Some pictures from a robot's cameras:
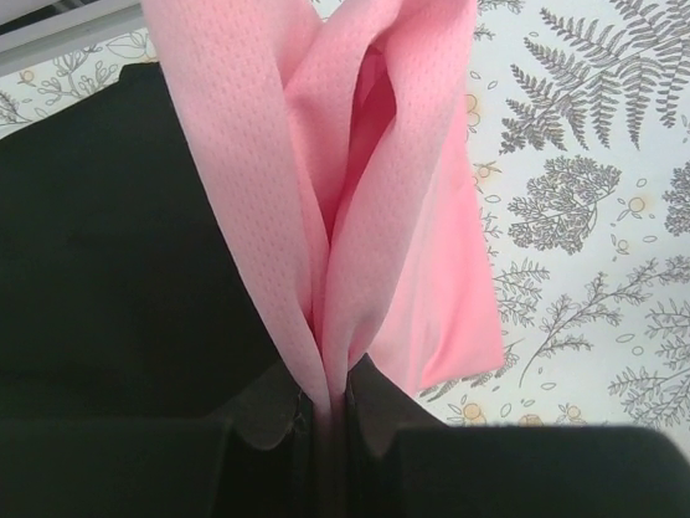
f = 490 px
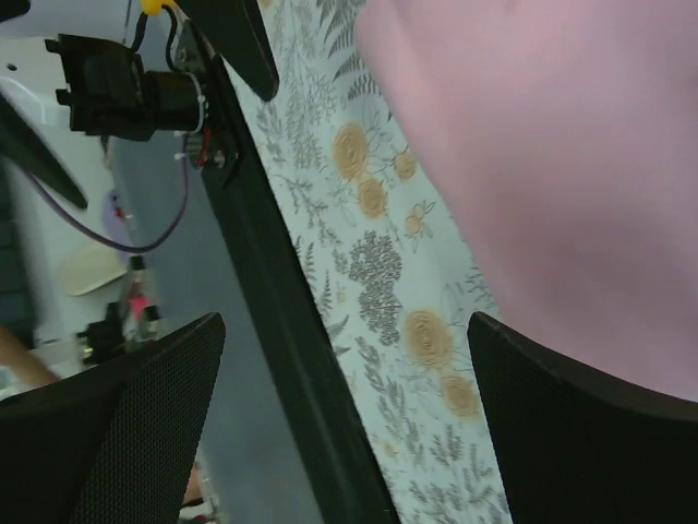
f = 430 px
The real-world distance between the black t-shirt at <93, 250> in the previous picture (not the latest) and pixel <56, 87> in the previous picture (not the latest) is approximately 5.5 in.
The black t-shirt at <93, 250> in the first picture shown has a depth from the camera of 9.6 in.
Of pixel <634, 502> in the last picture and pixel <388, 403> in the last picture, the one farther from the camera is pixel <388, 403> in the last picture.
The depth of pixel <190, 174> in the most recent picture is 22.6 in.
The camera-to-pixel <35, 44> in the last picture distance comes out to 14.5 in.
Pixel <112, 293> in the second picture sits 87.5 in from the camera.
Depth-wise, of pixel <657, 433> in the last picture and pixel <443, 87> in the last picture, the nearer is pixel <657, 433> in the last picture.
